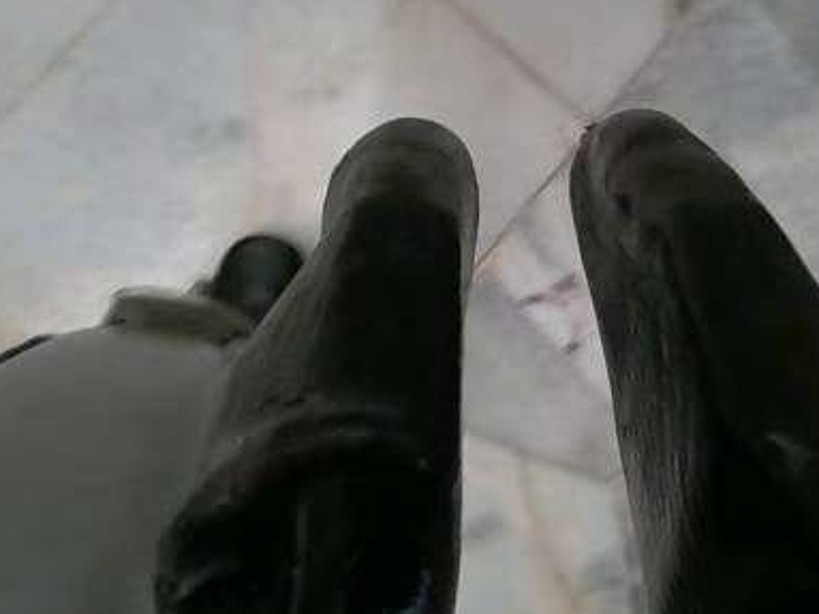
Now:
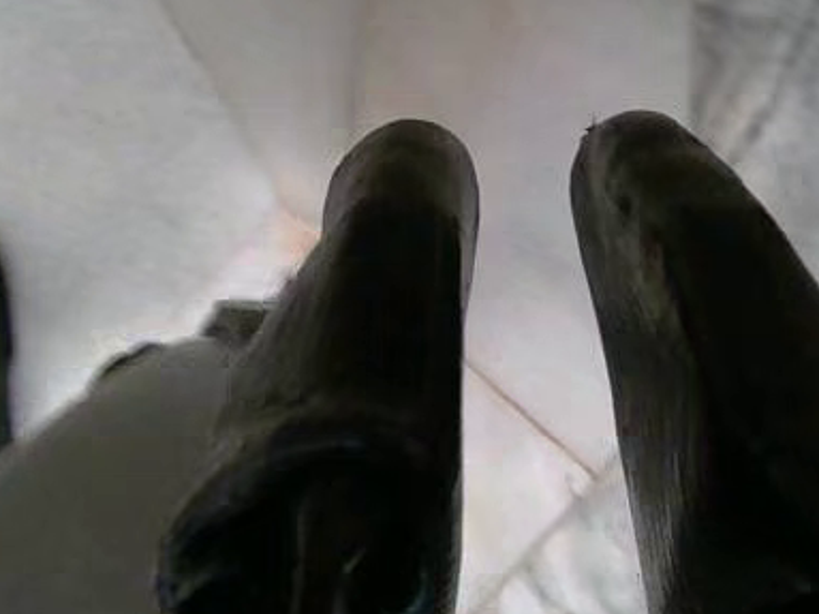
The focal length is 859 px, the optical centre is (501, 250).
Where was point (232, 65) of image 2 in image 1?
out of view
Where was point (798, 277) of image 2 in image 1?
on the gripper
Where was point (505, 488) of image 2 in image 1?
[504, 132]
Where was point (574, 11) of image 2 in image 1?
out of view
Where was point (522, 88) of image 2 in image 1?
out of view
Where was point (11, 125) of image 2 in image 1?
out of view
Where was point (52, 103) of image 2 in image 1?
out of view
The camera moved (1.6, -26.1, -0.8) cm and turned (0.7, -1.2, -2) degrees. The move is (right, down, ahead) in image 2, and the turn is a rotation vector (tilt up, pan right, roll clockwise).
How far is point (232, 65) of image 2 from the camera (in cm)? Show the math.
Match in image 1: out of view, so can't triangulate
Depth by eye ≈ 60.9 cm
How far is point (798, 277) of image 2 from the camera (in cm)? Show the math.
Match in image 1: it moves with the camera, so can't triangulate
Depth by eye ≈ 7.0 cm
